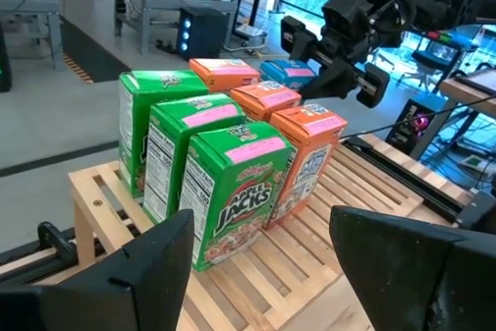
the green cereal box at (239, 154) distance from fingertips (mm) ... 113
tool tip to the orange box at (308, 124) (mm) ... 188
